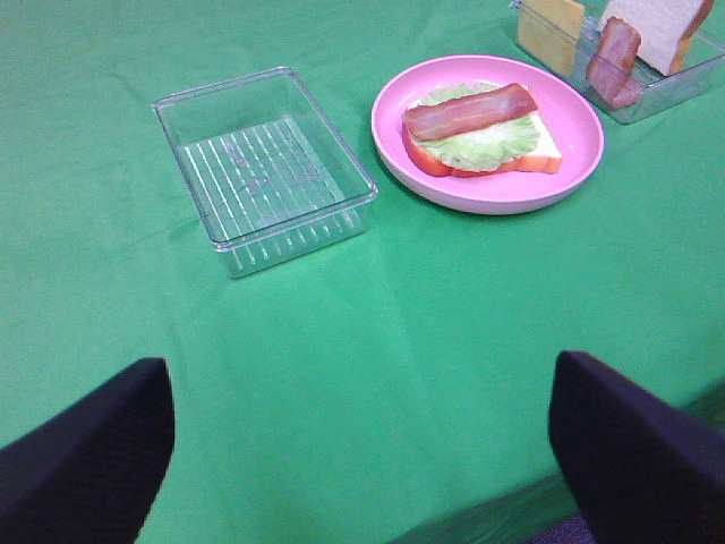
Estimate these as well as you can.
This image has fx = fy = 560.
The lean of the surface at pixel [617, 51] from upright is 11°.
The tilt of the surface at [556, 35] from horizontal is 83°.
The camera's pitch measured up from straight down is 36°.
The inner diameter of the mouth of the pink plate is 19.8cm.
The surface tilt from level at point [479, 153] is 4°.
